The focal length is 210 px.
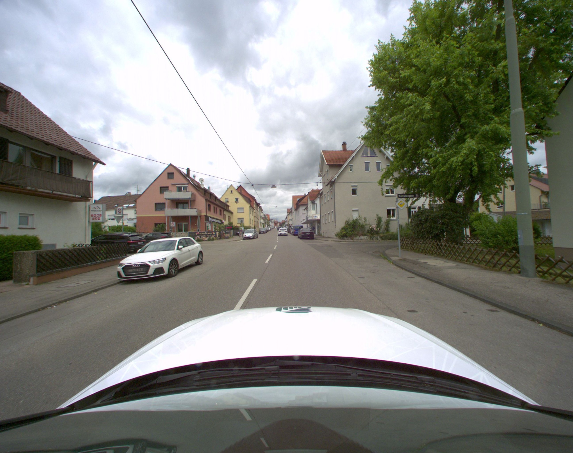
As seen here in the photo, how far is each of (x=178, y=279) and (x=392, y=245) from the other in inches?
616

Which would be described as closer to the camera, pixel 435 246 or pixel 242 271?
pixel 242 271

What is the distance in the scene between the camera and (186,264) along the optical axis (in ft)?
29.1

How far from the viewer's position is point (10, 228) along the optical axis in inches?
374

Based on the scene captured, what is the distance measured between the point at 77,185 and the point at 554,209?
2410 centimetres

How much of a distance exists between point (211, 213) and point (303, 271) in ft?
120

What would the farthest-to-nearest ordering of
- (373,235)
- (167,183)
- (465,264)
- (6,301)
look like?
(167,183), (373,235), (465,264), (6,301)

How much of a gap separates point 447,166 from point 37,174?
724 inches

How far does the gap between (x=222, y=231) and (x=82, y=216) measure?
1978 centimetres

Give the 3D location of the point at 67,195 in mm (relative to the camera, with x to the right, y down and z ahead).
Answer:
(-12498, -1633, 12033)

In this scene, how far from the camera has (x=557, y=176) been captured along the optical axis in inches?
391

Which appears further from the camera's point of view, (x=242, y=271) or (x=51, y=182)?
(x=51, y=182)

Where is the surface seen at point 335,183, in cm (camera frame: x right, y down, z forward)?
(549, -510, 2645)

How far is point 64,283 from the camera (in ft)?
24.8

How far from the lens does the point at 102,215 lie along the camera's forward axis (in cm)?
1309

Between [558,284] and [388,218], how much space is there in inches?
881

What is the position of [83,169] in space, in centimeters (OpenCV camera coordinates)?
(-1253, -334, 1294)

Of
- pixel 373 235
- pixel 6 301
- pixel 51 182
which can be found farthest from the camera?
pixel 373 235

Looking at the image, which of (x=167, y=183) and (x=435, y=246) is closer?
(x=435, y=246)

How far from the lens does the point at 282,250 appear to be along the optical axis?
47.8ft

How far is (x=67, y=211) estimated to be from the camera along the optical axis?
473 inches

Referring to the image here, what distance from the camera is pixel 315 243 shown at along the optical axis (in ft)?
65.4

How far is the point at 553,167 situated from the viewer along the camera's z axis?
10.1 meters
